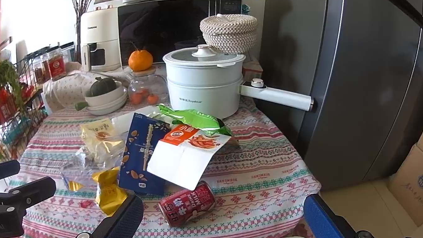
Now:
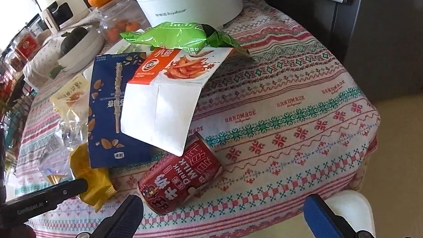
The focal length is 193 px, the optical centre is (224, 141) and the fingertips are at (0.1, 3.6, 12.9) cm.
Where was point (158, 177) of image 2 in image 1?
[175, 199]
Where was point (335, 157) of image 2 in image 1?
[286, 208]
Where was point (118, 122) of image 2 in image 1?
[145, 164]
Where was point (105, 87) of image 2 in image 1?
[139, 138]
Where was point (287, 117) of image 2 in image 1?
[257, 184]
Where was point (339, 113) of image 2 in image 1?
[291, 184]
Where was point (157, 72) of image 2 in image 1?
[183, 140]
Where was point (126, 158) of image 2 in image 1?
[146, 188]
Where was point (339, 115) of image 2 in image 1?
[291, 185]
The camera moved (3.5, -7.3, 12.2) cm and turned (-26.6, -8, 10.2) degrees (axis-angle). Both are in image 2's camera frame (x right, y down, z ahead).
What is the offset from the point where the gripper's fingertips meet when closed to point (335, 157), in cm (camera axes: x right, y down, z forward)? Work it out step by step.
Match in image 1: (286, 208)
Lens distortion: too large to triangulate
Estimated depth ≈ 19.0 cm
Right of the camera ≈ 12.4 cm
Down from the camera ≈ 1.8 cm
Offset = (right, down, depth) - fingertips = (12.4, 1.8, 19.0) - (0.1, 3.6, 12.9) = (12.3, -1.8, 6.1) cm
If I closed now, would that point be between the fingertips? no
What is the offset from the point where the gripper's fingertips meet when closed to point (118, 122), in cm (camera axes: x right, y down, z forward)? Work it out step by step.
Match in image 1: (145, 164)
Lens distortion: too large to triangulate
Estimated depth ≈ 22.7 cm
Right of the camera ≈ -14.1 cm
Down from the camera ≈ -2.4 cm
Offset = (right, down, depth) - fingertips = (-14.1, -2.4, 22.7) - (0.1, 3.6, 12.9) = (-14.2, -6.0, 9.8) cm
If I closed now, would that point be between the fingertips? no
